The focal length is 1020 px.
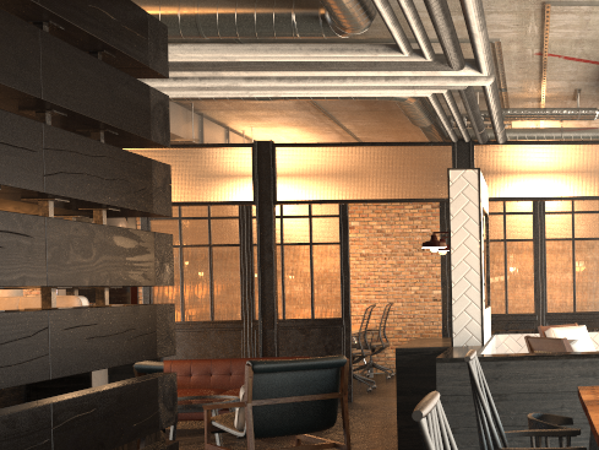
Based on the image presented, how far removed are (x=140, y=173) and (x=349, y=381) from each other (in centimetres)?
628

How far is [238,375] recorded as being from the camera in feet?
33.0

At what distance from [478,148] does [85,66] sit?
5854 mm

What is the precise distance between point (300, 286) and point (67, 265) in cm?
696

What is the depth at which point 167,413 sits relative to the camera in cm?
601

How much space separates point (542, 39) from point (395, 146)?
3.16 meters

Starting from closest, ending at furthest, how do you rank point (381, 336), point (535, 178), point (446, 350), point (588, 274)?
point (446, 350) < point (535, 178) < point (588, 274) < point (381, 336)

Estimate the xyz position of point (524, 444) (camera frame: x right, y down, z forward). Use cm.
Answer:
(132, 133, 608)

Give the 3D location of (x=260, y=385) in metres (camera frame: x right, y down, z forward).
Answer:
(-0.25, 1.09, 7.30)

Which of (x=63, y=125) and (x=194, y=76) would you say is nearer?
(x=63, y=125)

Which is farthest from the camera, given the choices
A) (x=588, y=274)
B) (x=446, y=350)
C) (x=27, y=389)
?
(x=588, y=274)

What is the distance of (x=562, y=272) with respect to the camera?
1119 centimetres

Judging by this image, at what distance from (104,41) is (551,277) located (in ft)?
22.8

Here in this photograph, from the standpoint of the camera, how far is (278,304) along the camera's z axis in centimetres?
1185

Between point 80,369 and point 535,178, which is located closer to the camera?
point 80,369

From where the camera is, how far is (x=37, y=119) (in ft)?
16.8

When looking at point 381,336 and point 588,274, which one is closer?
point 588,274

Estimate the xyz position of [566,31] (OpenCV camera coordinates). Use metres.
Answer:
(1.88, -1.43, 7.33)

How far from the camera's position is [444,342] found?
7916mm

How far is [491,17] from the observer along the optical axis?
7083 millimetres

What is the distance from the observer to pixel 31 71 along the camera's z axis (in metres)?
4.72

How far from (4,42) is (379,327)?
10.2 meters

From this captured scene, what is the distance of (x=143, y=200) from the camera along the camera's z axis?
5825 millimetres
